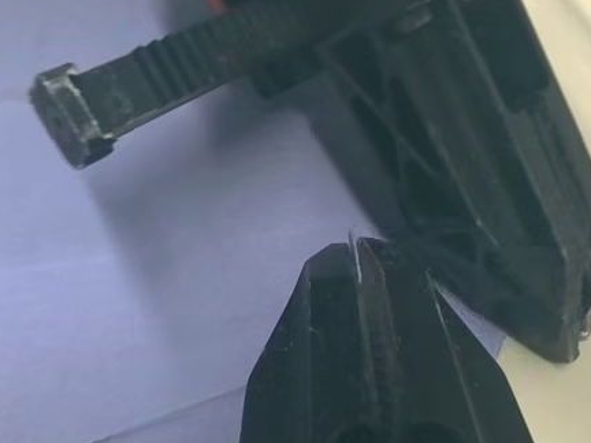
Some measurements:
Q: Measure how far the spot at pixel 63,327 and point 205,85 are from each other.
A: 49 millimetres
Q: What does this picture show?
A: It shows a close-up of a dark gripper pointing at a black plastic object with a ridged bar, which is over a pale bluish-purple surface with a cream area at the right.
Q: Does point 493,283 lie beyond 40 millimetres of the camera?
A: yes
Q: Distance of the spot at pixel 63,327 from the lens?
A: 94 millimetres
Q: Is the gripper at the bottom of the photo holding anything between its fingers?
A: No, nothing can be seen held between its dark fingertips.
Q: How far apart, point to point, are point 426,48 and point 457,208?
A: 28 millimetres
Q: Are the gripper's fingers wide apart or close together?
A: The fingers are close together, with only a thin gap between them at most.
